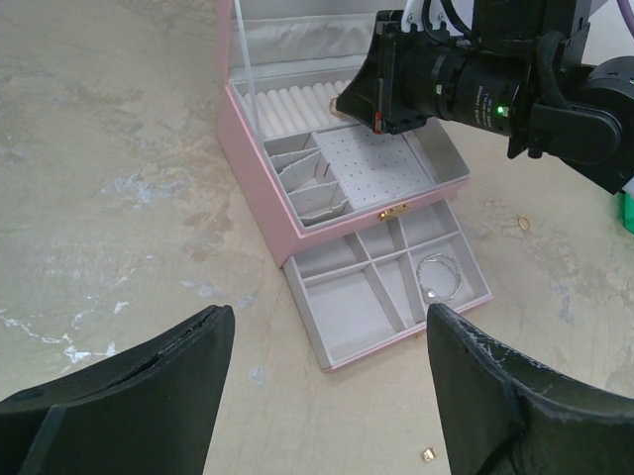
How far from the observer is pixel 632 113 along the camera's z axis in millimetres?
236

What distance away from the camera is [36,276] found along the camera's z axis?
37.1 centimetres

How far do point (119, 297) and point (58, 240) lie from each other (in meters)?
0.072

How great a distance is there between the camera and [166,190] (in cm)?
43.9

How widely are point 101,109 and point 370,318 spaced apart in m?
0.351

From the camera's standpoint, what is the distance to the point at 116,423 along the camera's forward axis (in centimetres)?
7.6

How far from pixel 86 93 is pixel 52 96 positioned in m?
0.031

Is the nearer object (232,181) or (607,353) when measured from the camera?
(232,181)

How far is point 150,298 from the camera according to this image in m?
0.392

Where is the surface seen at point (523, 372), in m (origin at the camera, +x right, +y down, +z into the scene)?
(0.042, 0.027, 0.082)

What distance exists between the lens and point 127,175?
433mm

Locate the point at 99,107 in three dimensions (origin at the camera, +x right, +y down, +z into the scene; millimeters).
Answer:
(-222, -133, 453)

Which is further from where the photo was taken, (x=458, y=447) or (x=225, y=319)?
(x=225, y=319)

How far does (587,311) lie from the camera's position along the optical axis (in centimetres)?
56.2

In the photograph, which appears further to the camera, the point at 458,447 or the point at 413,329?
the point at 413,329

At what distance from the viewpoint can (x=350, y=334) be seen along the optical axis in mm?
431

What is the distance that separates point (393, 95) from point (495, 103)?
0.092m
